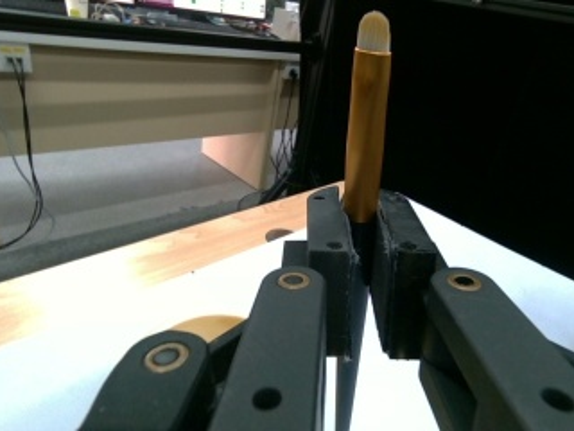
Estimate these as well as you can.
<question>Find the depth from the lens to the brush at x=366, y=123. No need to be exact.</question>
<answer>About 4 inches from the camera.</answer>
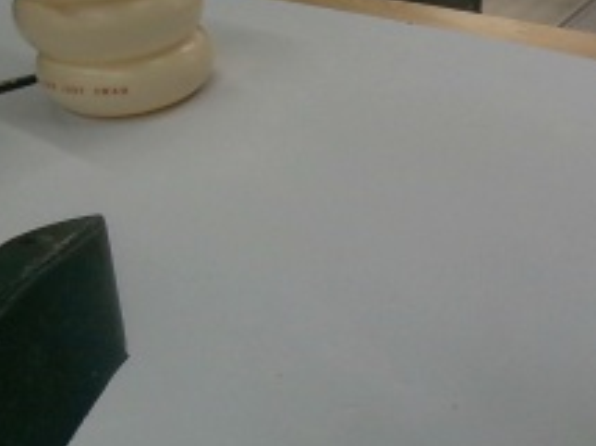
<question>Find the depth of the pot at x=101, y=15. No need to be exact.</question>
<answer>About 13 inches from the camera.</answer>
